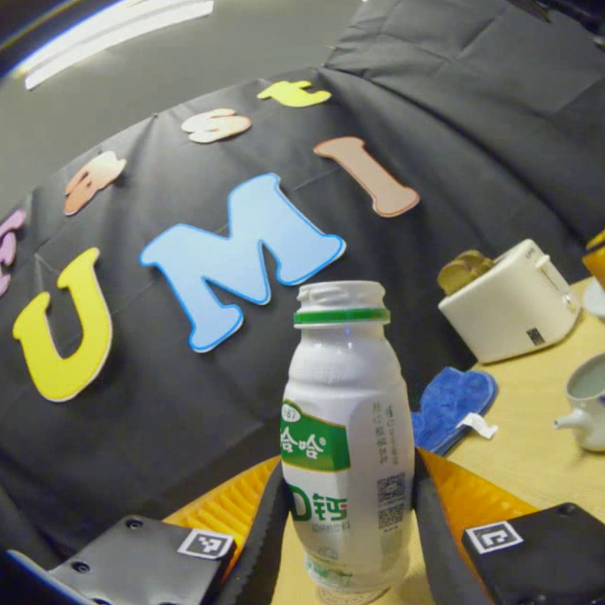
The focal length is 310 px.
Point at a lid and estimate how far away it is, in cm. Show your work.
Position in the image: (335, 302)
Edge pixels: (300, 303), (382, 300)
Apparent size = √((382 − 300)² + (303 − 300)²) = 82 px
Physical size ≈ 3.1 cm
Distance from the camera = focal length × physical size / apparent size = 310 × 3.1 / 82 = 11.7 cm
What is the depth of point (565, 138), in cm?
55.7
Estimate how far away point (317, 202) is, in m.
0.68
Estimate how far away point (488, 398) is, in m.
0.42
